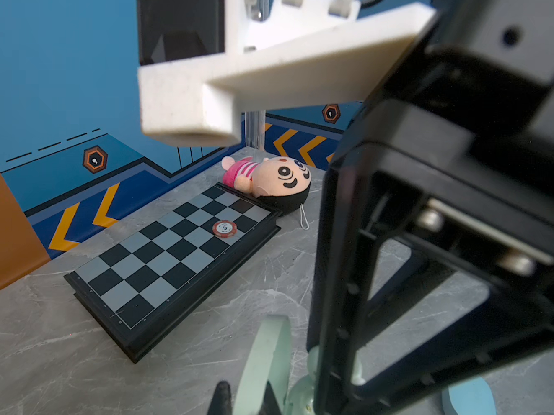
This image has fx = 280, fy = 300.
Question: Figure out the length of the chessboard. Measure in inches.
Answer: 12.3 inches

Question: What is the depth value of the poker chip? Measure in inches.
Answer: 18.2 inches

